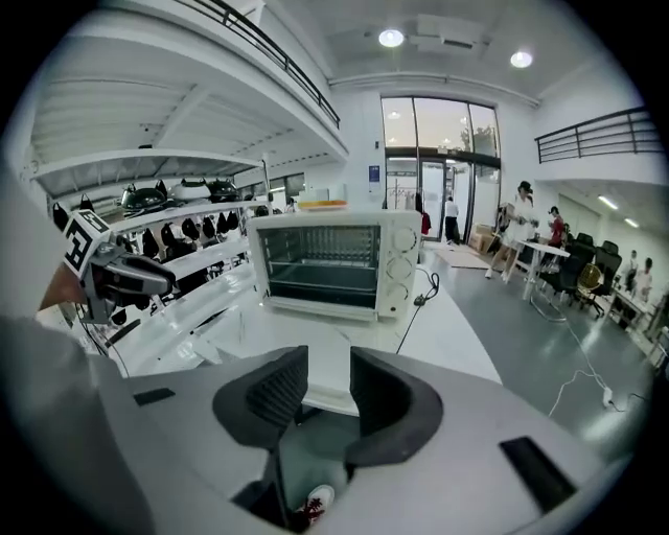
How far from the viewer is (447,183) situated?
3394 millimetres

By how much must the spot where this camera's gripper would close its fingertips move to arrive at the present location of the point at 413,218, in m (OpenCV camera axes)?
(0.162, -0.152, 0.169)

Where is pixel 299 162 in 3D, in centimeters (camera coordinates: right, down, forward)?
(-97.8, -321.8, 409.6)

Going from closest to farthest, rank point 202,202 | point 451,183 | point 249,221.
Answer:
point 249,221 < point 202,202 < point 451,183

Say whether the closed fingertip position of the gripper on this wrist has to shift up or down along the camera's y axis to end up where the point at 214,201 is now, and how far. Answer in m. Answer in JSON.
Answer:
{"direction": "up", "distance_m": 0.641}

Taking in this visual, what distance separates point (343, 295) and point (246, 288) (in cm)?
133.3

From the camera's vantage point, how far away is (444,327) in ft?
1.131

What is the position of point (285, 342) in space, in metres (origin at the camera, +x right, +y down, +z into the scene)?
(-0.109, 0.167, 0.342)

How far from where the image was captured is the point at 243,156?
2771 mm

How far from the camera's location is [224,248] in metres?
1.392

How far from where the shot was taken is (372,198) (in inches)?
156.26

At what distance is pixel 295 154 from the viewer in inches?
138.24

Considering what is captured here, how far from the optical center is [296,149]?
3.209 metres

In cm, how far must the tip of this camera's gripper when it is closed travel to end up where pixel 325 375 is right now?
21.0

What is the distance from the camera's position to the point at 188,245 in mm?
1524

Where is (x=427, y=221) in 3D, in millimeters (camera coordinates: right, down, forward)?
(2488, -1309, 3685)

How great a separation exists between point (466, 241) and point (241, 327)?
17.751ft

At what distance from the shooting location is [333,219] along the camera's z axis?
324 millimetres

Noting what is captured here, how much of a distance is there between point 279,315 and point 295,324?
0.220 feet

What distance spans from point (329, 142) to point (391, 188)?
210.0 centimetres

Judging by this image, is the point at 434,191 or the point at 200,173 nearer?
the point at 200,173

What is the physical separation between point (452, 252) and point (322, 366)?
415.0 centimetres

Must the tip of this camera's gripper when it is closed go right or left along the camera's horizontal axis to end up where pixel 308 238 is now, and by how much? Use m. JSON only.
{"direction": "left", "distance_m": 0.087}

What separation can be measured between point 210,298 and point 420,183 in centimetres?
498.9

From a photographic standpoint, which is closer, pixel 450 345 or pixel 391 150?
pixel 450 345

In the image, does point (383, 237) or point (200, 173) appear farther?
point (200, 173)

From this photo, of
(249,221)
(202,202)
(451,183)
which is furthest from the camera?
(451,183)
